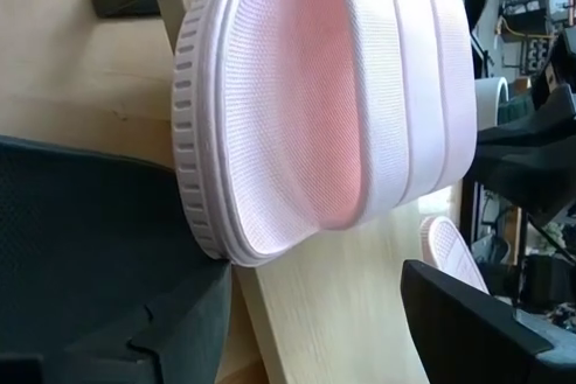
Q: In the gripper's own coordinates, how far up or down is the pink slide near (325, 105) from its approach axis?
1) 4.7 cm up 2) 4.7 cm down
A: 1) 4.7 cm up
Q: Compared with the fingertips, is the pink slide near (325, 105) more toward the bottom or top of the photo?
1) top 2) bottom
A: 1) top
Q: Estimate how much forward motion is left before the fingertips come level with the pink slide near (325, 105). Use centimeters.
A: 2.6 cm
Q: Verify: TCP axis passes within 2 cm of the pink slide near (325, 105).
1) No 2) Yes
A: 1) No
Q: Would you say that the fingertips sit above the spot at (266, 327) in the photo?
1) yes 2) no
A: 1) yes
